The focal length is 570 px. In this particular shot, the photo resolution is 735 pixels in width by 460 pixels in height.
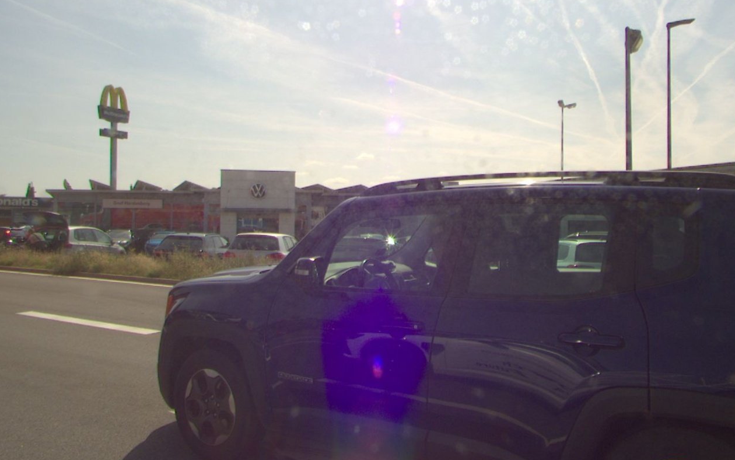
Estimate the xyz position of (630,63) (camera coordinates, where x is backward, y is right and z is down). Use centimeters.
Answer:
(-829, 390, -236)

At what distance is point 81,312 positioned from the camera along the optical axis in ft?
29.7

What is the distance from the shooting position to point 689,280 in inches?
86.0

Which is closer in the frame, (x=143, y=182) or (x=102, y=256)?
(x=102, y=256)

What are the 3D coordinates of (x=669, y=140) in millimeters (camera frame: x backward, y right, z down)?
(-17878, 9608, -2736)

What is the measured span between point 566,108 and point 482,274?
38966mm

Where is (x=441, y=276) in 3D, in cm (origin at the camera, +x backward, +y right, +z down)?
(-292, 38, 22)

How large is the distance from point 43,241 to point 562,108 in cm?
3201

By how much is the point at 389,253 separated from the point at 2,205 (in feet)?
194

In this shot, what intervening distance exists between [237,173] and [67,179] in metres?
13.2

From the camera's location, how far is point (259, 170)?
114 feet

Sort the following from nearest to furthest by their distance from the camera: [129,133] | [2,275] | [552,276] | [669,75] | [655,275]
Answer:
[655,275]
[552,276]
[2,275]
[669,75]
[129,133]

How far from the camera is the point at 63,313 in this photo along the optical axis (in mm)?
8894

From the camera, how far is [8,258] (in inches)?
653

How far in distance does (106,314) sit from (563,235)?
8204 mm

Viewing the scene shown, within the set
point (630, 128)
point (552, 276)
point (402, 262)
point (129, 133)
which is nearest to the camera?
point (552, 276)

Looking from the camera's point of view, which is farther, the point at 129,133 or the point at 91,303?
the point at 129,133

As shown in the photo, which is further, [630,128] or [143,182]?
[143,182]

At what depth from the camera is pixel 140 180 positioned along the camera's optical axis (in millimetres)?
37184

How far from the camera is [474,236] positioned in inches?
106

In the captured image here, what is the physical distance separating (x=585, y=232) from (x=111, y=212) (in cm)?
3861

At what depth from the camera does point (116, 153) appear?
52641 millimetres

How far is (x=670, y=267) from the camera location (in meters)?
2.35
